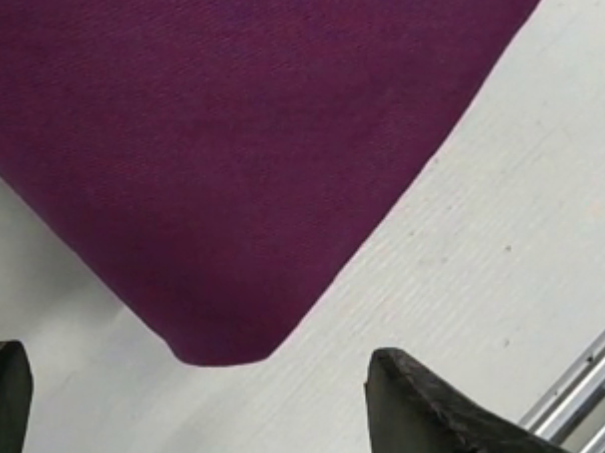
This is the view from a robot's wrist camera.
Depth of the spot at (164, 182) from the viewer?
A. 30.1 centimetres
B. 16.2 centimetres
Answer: B
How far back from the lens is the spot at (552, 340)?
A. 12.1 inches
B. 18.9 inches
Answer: A
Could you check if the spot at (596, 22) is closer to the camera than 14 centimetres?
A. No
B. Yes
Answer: A
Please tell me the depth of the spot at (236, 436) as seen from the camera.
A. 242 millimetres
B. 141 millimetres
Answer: A
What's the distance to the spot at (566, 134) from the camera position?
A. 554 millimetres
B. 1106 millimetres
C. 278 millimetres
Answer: C
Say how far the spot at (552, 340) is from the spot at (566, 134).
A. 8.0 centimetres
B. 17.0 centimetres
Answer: A
